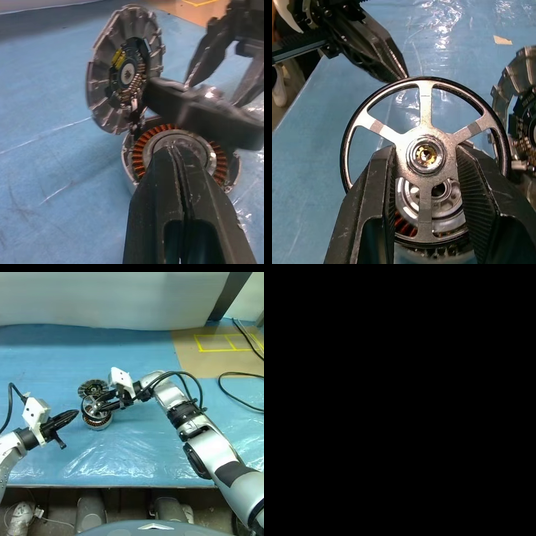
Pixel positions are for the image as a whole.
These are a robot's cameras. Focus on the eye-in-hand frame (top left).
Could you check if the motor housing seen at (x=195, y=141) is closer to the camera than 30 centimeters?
Yes.
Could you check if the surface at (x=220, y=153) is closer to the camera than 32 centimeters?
Yes.
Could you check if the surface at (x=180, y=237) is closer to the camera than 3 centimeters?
No.
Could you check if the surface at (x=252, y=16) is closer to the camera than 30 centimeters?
Yes.
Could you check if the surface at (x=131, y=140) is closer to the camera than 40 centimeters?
Yes.
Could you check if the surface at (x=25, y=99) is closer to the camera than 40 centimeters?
Yes.
